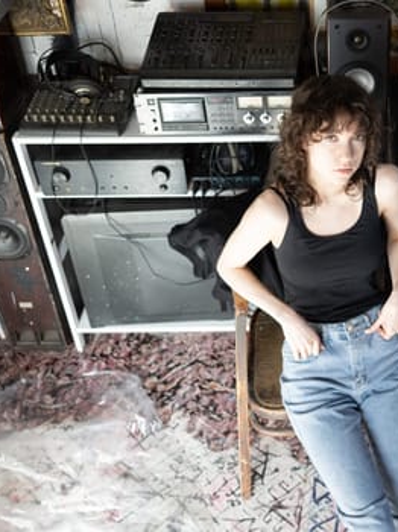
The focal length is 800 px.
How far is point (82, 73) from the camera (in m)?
2.455
